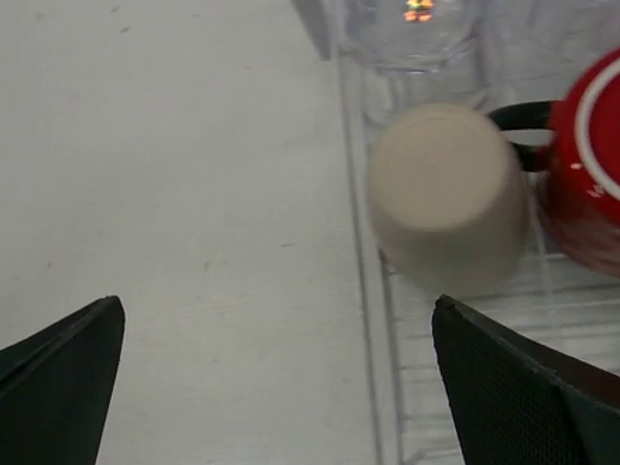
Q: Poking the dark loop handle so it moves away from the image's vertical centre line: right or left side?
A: left
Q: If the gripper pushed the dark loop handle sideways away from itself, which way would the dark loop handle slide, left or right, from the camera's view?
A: right
